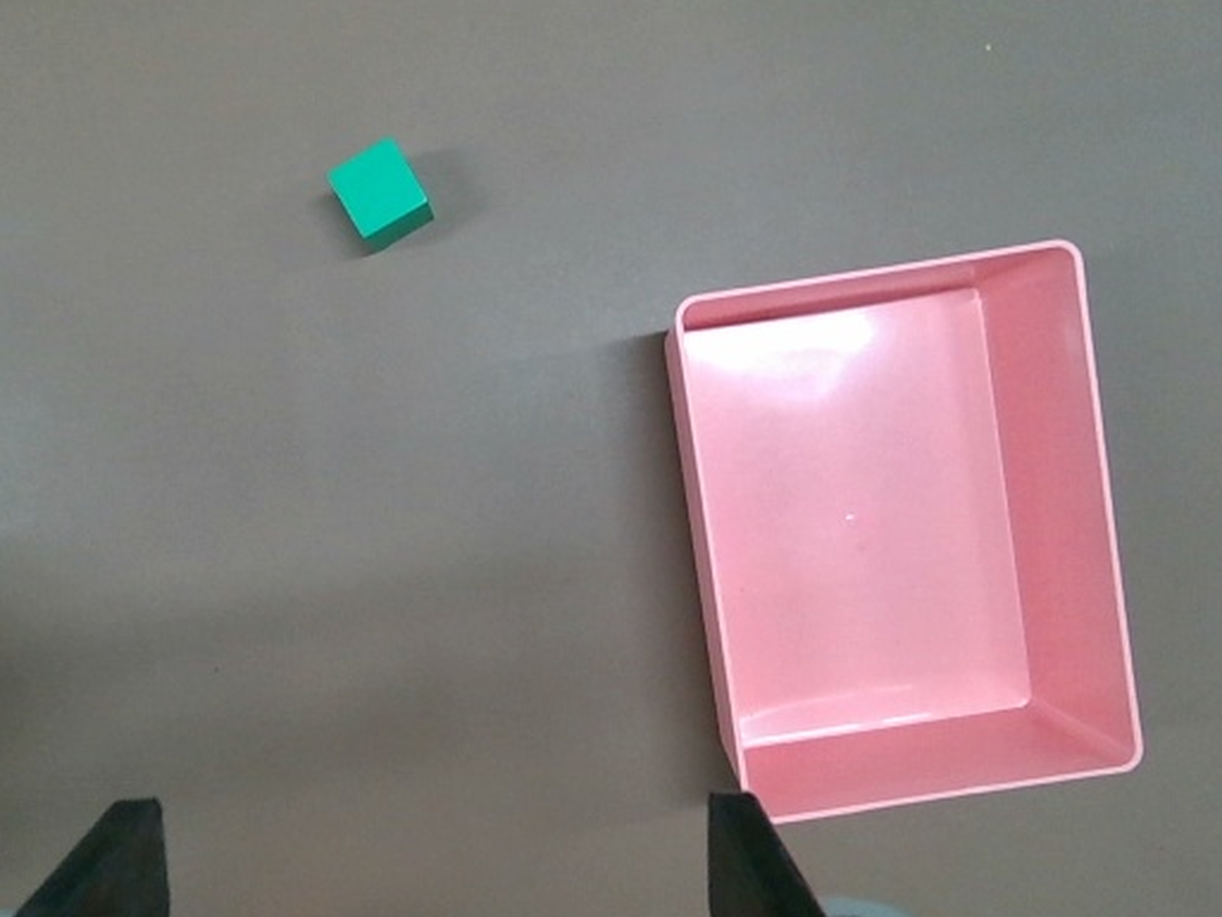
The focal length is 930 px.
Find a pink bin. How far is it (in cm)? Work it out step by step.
Pixel: (706, 537)
Opposite edges: (868, 273), (944, 797)
Size in pixels = sqrt((944 - 868)^2 + (797 - 273)^2) = 529 px
Real size ≈ 32.6 cm
Distance = focal length * real size / size in pixels = 930 * 32.6 / 529 = 57.3 cm
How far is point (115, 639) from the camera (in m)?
0.655
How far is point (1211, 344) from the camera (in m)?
0.629
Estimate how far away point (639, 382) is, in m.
0.639
